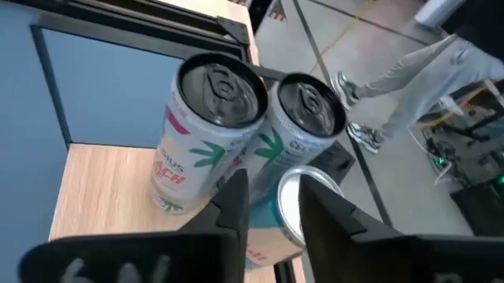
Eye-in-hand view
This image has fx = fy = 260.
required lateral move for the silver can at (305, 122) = right
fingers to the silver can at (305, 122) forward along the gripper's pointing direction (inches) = 2.3
